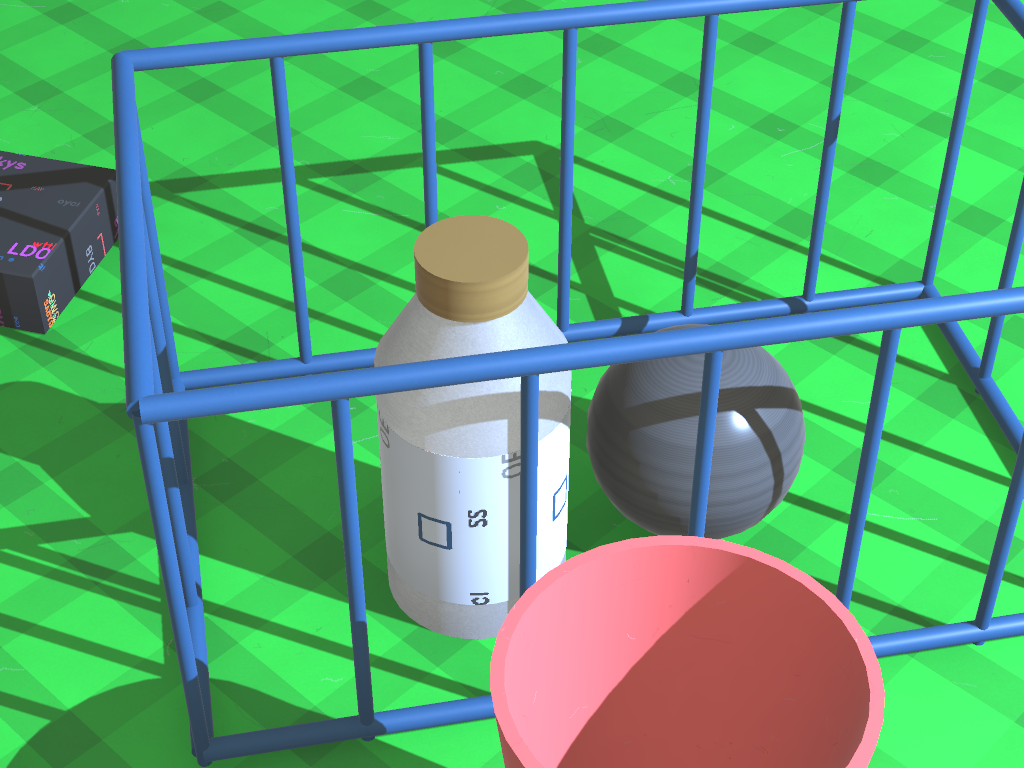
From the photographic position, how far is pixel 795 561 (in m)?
0.540

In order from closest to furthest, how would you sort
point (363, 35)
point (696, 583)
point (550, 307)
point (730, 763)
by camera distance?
point (696, 583) < point (730, 763) < point (363, 35) < point (550, 307)

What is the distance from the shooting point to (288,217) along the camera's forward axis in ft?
1.842

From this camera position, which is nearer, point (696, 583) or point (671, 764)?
point (696, 583)

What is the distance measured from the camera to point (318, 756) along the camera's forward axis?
1.585 ft

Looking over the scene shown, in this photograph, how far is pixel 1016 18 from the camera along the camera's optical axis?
0.534m

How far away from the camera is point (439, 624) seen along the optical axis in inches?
20.26

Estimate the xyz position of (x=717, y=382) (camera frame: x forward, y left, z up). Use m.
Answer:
(0.425, -0.050, 0.000)

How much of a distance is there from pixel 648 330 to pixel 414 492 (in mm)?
164

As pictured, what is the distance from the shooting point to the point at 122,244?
443mm

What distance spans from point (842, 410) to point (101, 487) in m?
0.248

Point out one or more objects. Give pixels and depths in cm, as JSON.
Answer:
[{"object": "ball", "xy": [662, 440], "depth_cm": 50.4}]

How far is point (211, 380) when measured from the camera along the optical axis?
0.597 metres

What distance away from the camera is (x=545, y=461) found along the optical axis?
48.1 centimetres

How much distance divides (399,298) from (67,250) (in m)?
0.121

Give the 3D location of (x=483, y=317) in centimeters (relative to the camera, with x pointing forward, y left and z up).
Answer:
(45.3, 0.7, 1.7)

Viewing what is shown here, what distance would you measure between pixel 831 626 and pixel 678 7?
0.232 m

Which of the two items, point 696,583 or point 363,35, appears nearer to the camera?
point 696,583
